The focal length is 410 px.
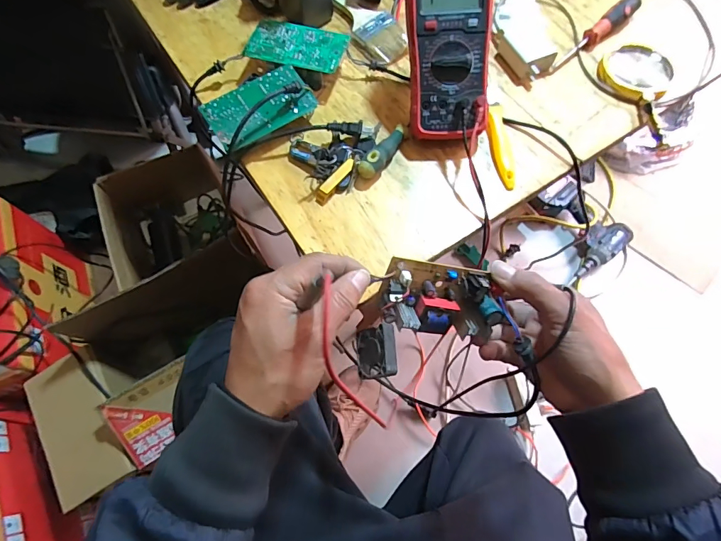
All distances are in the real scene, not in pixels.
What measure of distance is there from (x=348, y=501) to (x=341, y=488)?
2.2 cm

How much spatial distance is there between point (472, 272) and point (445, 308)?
3.7 cm

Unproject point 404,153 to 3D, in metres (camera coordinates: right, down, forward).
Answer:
(0.054, -0.141, 0.496)

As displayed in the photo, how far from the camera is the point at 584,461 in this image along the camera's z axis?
309mm

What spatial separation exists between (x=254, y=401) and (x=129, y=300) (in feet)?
1.83

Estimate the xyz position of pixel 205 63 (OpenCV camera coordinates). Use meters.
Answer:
(-0.212, -0.282, 0.561)

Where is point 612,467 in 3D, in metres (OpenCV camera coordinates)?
(0.178, 0.139, 0.290)

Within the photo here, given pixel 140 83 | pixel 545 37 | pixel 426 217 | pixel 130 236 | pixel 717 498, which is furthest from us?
pixel 130 236

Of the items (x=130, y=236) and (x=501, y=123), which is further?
(x=130, y=236)

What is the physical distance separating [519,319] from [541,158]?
0.706ft

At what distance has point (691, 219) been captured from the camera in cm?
104.6

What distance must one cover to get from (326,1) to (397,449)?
2.628 ft

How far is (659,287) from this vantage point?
105.5 cm

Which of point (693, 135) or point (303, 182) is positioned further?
point (693, 135)

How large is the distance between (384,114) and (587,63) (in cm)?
27.9

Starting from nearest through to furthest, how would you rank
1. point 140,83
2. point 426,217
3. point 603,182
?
point 426,217 < point 140,83 < point 603,182

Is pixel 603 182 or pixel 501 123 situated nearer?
pixel 501 123

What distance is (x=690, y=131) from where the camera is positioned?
1.09m

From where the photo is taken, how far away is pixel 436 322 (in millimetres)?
330

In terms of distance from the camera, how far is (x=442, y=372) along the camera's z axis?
933 mm

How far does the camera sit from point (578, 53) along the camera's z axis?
0.54 meters

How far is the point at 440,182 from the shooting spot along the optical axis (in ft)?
1.56

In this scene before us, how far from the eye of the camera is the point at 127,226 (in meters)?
0.96
